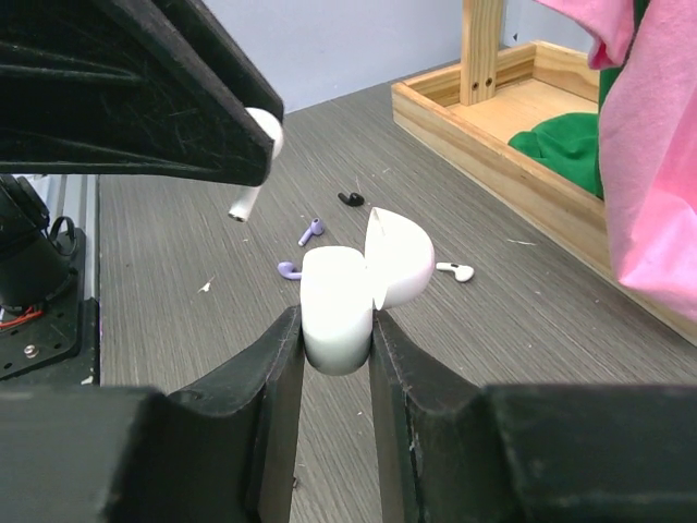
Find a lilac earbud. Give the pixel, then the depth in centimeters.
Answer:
(312,231), 42.8 centimeters

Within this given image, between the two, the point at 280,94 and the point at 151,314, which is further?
the point at 280,94

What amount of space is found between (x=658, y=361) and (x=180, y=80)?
1.074 ft

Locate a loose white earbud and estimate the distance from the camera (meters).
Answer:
[456, 271], 0.358 meters

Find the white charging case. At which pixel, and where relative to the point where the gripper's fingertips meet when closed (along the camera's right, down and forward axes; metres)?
(338, 300), offset (0.001, -0.009, -0.034)

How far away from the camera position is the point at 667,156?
8.47 inches

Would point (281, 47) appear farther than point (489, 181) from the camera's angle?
Yes

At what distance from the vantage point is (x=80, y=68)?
0.092 m

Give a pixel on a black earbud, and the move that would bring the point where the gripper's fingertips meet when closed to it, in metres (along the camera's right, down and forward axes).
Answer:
[352, 198], offset (0.012, -0.090, 0.308)

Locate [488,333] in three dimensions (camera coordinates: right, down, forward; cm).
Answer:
(10.9, 5.0, 31.8)

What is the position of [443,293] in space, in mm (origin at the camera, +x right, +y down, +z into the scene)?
(83, 22, 352)

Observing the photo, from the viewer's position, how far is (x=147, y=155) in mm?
108

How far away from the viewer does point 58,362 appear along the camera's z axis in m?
0.356

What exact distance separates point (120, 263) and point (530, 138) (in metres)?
0.441

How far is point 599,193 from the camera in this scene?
328 mm

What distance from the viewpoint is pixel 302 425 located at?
28.6 cm

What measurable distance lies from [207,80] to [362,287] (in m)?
0.064

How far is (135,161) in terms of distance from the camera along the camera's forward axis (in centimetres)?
10.8

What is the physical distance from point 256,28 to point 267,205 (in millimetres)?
320

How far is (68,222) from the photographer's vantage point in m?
0.480

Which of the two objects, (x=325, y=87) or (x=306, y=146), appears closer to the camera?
(x=306, y=146)
